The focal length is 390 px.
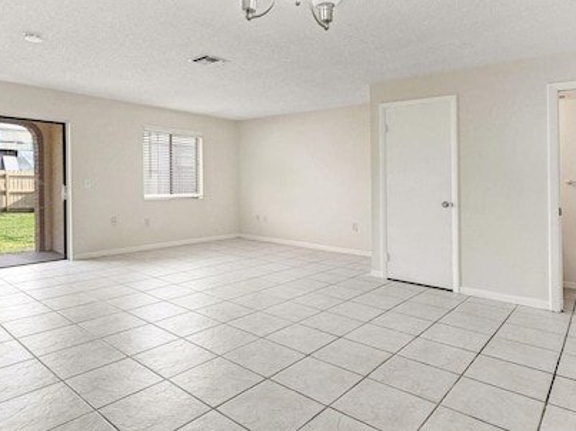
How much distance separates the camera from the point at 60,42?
325 cm

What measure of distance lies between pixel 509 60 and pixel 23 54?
16.1 feet

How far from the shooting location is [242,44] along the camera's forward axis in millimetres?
3433

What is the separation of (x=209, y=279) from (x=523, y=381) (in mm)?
3264

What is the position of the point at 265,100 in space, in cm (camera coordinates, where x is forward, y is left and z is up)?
(595, 38, 182)

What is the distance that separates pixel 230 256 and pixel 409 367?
13.0ft

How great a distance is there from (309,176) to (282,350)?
4.61 metres

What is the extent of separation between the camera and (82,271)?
4.96m

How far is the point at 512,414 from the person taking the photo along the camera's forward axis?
2195mm

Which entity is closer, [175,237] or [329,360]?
[329,360]

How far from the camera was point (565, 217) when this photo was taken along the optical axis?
15.5 feet

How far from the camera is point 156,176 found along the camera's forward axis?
6855 millimetres

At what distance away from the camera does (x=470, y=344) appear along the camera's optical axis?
10.0 feet

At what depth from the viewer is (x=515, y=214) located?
4095 mm

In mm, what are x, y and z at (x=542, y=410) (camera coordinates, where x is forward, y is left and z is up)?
(2247, -1329, -1017)

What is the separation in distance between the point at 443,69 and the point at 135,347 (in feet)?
13.4

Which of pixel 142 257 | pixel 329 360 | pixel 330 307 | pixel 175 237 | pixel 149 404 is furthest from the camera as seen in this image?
pixel 175 237

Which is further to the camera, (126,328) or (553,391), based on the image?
(126,328)

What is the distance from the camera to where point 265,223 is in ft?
25.8

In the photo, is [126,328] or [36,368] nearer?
[36,368]

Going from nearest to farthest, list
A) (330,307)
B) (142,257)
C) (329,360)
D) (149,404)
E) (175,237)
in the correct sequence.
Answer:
1. (149,404)
2. (329,360)
3. (330,307)
4. (142,257)
5. (175,237)

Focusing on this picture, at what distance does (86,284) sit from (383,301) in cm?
330

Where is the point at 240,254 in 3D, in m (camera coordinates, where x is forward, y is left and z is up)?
(6.35, 0.80, -0.62)
